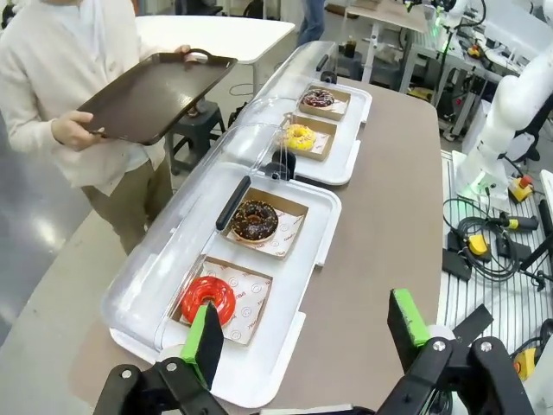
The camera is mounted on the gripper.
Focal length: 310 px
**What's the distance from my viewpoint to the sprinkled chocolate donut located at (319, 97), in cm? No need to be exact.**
88 centimeters

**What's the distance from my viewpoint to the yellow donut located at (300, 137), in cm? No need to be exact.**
76 centimeters

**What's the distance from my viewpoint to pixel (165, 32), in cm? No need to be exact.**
137 centimeters

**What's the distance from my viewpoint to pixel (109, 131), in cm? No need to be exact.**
55 centimeters

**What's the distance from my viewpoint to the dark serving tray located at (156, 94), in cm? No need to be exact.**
64 centimeters

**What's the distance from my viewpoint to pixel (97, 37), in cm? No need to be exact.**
58 centimeters

